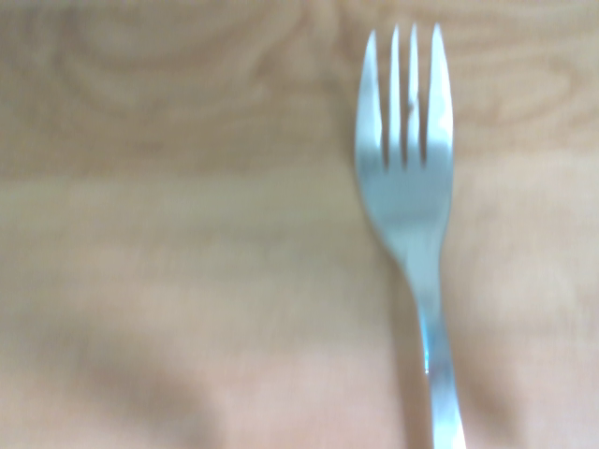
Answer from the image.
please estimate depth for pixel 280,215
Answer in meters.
Close to 0.162 m.
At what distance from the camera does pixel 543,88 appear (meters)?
Estimated at 0.167 m.
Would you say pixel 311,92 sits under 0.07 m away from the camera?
No
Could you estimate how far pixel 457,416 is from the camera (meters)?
0.159 m.
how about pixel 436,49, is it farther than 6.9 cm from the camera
Yes
